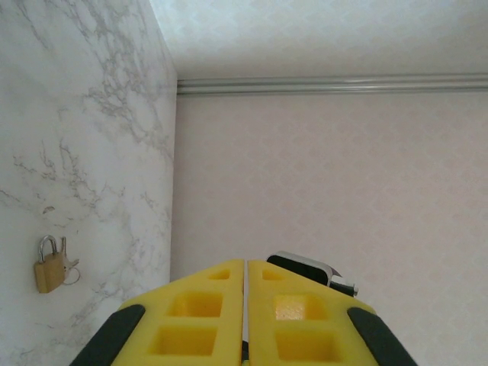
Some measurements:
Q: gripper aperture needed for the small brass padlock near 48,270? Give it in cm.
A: 2.3
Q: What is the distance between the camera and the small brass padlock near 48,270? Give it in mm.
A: 232
